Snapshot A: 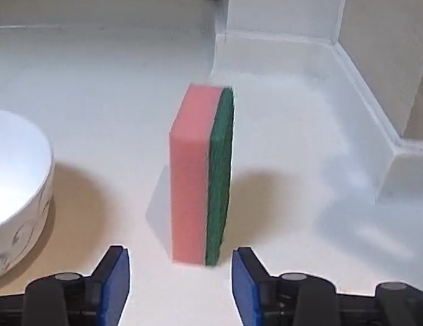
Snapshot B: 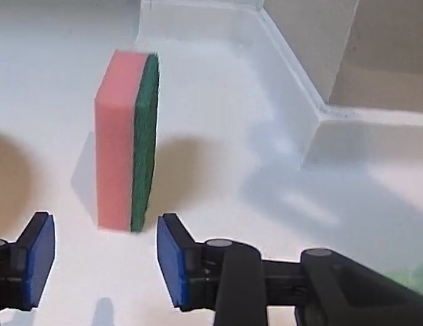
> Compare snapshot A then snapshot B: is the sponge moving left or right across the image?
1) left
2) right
1)
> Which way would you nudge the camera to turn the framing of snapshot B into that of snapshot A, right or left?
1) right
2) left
2)
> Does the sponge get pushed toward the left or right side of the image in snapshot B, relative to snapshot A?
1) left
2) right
1)
